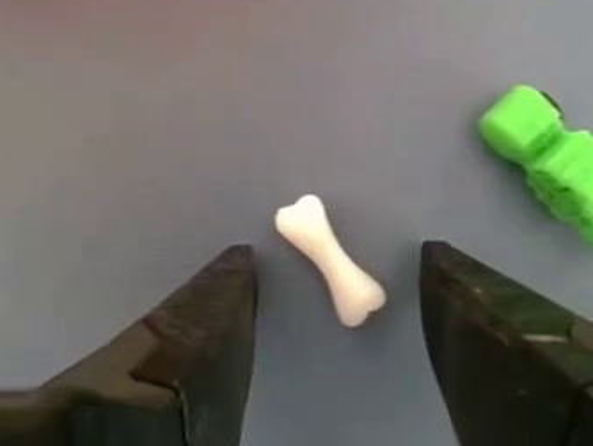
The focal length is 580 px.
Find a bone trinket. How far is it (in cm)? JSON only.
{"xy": [331, 260], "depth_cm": 10.4}
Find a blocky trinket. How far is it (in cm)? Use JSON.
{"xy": [576, 182], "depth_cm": 9.4}
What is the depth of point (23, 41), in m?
0.11
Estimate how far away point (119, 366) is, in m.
0.06
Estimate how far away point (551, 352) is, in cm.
6.5
